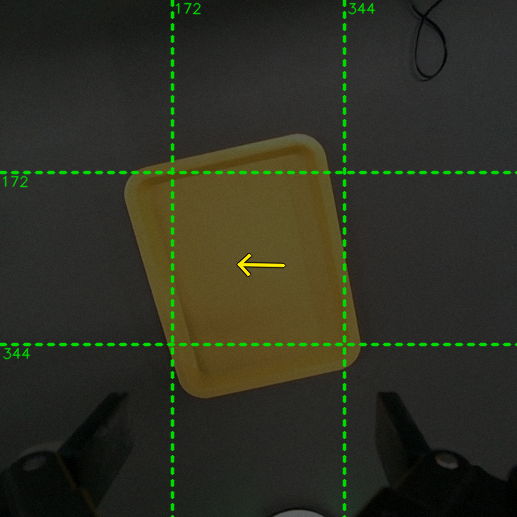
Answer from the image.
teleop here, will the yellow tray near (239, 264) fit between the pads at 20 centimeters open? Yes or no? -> no
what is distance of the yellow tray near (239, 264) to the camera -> It's about 58.9 centimeters away.
